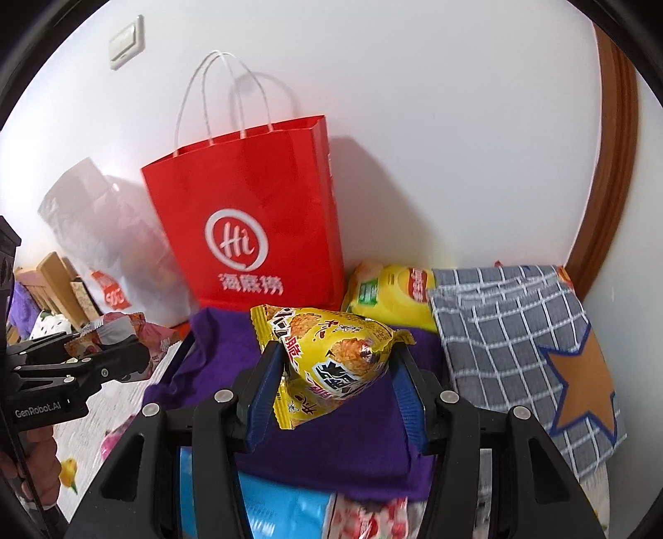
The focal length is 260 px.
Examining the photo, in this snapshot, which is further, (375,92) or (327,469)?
(375,92)

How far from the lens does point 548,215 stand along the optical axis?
1.036 feet

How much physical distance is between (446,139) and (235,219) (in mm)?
285

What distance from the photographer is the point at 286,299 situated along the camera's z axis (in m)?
0.33

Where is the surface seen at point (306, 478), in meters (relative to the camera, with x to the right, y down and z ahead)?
(-0.030, 0.193, 0.197)

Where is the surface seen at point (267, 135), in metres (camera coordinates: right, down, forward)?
(-0.060, -0.129, 0.192)

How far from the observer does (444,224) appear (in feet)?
1.19

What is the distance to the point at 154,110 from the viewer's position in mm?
259

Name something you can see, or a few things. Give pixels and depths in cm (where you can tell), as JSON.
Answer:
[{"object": "grey checked cloth bag", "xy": [518, 332], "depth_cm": 28.1}, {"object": "yellow chip bag", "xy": [385, 290], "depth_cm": 35.2}, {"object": "blue packet", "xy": [282, 510]}, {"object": "yellow snack packet", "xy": [332, 357], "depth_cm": 9.1}, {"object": "wall switch", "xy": [127, 42]}]

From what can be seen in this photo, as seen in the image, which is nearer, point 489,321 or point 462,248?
point 489,321

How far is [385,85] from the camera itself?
0.795ft

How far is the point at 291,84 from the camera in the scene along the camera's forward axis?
25.0cm

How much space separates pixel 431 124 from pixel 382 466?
1.320 feet

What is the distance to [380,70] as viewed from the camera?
22.9cm

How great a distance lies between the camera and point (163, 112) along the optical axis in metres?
0.26

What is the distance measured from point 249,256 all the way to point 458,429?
11.09 inches

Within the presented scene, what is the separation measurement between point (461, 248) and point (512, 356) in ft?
0.64

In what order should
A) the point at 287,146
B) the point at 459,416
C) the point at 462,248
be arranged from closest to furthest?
the point at 459,416
the point at 287,146
the point at 462,248
